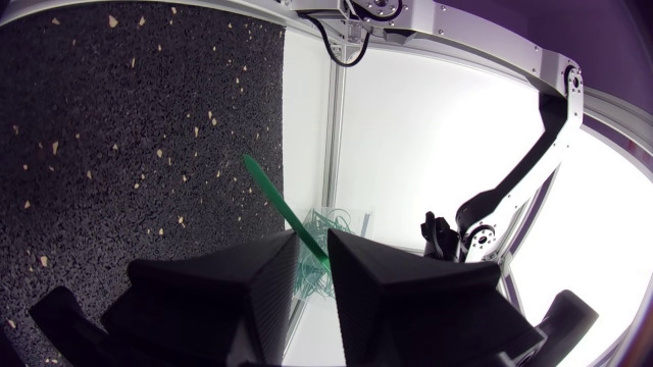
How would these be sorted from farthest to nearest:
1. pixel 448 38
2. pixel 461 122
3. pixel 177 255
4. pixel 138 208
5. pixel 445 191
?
pixel 445 191 → pixel 461 122 → pixel 448 38 → pixel 177 255 → pixel 138 208

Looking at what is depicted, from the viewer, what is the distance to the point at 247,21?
0.18m

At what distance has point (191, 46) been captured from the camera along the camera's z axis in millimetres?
131

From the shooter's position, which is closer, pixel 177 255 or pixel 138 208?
pixel 138 208

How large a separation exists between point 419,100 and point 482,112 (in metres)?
0.21

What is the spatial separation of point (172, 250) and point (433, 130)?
0.69m

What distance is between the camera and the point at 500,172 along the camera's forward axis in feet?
1.96

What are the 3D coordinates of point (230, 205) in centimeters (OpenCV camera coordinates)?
(-8.9, 3.4, 22.6)

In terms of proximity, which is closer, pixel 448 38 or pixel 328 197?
pixel 448 38

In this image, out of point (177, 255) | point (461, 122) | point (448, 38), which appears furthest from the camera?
point (461, 122)

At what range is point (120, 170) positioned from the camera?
0.10m

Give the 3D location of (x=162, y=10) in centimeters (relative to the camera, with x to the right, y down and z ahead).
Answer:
(-9.6, -10.1, 9.4)

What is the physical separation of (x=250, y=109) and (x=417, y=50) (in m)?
0.49

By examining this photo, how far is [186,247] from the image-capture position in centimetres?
16.4

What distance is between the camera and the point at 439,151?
643mm

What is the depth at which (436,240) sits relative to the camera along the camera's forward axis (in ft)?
0.84

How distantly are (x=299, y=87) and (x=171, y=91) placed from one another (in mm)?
294

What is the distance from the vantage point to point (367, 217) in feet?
1.97

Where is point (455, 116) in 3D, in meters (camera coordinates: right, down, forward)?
(0.409, -0.164, 0.584)

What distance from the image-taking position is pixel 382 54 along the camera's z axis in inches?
22.53

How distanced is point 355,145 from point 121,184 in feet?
2.17

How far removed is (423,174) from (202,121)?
681 millimetres
